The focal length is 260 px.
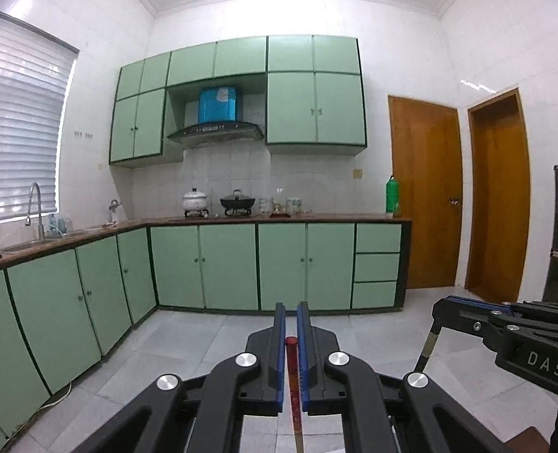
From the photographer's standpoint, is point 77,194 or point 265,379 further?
point 77,194

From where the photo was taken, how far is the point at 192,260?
191.5cm

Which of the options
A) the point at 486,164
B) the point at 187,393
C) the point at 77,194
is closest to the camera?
the point at 187,393

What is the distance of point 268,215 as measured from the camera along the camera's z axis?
6.364ft

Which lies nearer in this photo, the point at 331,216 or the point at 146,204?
the point at 331,216

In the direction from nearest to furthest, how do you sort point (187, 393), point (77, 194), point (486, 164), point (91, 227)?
point (187, 393) → point (77, 194) → point (91, 227) → point (486, 164)

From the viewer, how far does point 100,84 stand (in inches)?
64.90

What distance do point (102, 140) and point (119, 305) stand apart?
4.939ft

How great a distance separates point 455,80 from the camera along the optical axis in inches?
81.19

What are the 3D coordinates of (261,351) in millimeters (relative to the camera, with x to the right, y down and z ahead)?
(-7, 45, 85)

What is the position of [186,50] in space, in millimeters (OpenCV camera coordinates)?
(-858, -1623, 1805)

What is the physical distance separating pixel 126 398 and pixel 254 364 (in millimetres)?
1379

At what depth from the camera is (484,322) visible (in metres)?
0.094

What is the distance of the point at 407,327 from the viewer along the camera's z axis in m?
1.597

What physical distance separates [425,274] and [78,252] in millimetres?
2954

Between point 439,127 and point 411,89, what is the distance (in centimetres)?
50.4

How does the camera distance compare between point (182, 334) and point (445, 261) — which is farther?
point (445, 261)

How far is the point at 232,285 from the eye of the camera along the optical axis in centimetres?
191.7

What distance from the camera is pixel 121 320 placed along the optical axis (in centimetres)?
141.0

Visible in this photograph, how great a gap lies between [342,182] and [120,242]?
6.306 ft

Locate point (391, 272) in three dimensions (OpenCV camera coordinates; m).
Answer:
(0.867, 0.347, 1.810)

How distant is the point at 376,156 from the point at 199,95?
69.06 inches

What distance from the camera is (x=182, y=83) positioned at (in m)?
1.848
